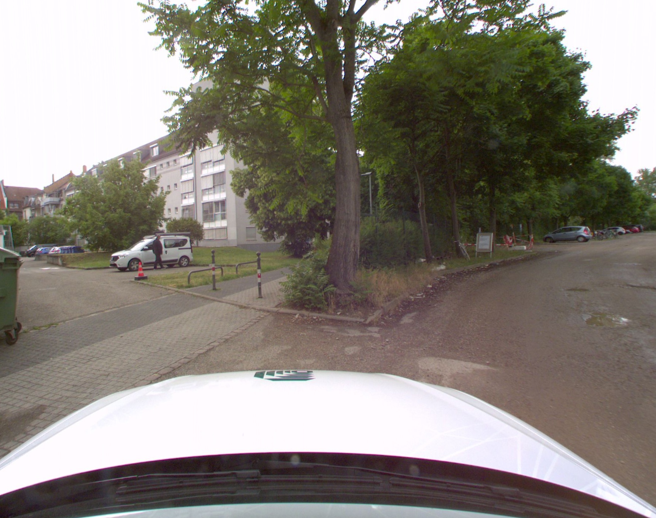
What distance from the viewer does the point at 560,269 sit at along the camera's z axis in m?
12.9

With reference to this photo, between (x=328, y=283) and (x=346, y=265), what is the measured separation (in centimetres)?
48

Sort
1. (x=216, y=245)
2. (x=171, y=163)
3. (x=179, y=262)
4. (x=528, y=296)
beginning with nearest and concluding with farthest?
(x=528, y=296)
(x=179, y=262)
(x=216, y=245)
(x=171, y=163)

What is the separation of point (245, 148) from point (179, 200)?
40.4 meters

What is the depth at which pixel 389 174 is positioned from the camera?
1467 centimetres

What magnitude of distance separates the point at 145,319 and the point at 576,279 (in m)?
10.7

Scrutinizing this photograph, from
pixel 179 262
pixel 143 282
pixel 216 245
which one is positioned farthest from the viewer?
pixel 216 245

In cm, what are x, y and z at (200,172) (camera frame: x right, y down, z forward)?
(-1530, -1015, 4030)

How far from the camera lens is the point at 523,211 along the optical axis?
3376 cm

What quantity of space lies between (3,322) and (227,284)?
6.14m

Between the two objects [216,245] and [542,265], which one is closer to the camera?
[542,265]

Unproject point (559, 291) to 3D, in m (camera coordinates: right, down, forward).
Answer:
(5.04, 0.68, 8.90)

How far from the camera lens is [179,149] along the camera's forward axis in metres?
7.83

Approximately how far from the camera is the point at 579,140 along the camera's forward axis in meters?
17.8

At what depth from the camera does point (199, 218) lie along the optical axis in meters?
41.0

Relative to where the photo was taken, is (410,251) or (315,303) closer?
(315,303)

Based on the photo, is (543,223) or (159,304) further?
(543,223)

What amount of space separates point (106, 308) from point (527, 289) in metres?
9.47

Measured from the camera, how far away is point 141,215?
26736mm

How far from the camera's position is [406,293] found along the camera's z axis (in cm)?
807

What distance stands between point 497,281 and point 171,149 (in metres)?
9.22

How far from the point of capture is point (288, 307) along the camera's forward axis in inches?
274

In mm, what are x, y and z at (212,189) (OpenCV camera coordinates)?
(-14739, -8604, 43121)
